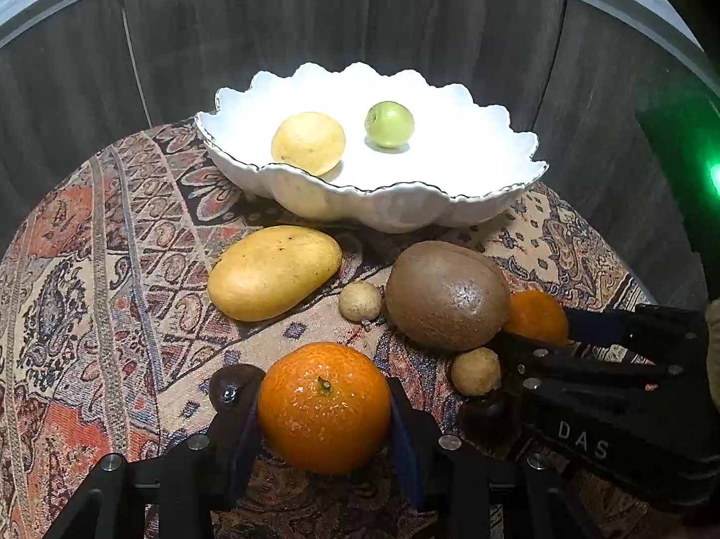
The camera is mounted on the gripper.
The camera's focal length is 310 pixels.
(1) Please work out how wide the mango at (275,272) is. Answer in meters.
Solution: About 0.047 meters.
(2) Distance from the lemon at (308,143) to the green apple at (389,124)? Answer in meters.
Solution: Roughly 0.092 meters.
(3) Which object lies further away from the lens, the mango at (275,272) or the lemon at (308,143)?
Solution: The farther one is the lemon.
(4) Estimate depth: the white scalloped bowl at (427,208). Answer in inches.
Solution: Depth: 5.6 inches.
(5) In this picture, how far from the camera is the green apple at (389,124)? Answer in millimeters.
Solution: Depth: 236 millimeters.
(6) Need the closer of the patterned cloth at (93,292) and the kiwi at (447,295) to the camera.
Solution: The kiwi is closer.
